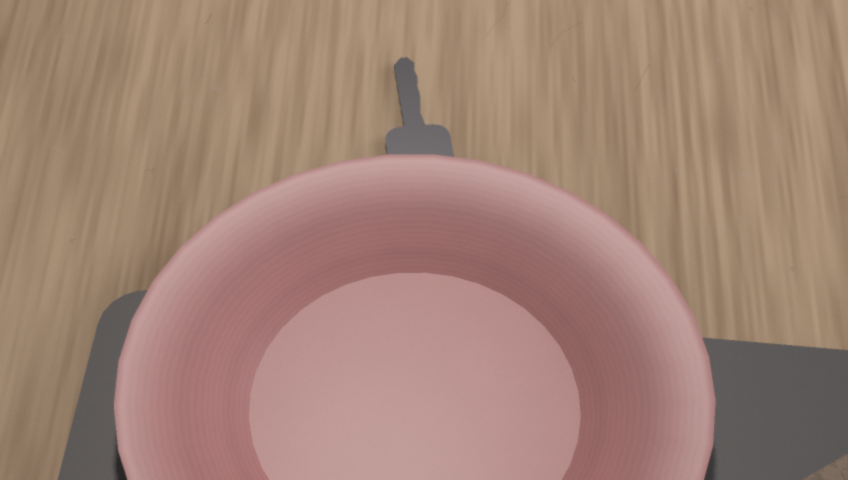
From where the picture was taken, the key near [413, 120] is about 57.5 centimeters away.
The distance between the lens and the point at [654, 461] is 48.1 centimeters.
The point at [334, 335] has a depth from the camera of 51.7 centimeters.
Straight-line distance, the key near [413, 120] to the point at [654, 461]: 15.6 centimeters.
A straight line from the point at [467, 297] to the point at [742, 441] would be 9.5 centimeters long.
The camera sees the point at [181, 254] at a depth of 51.8 centimeters.
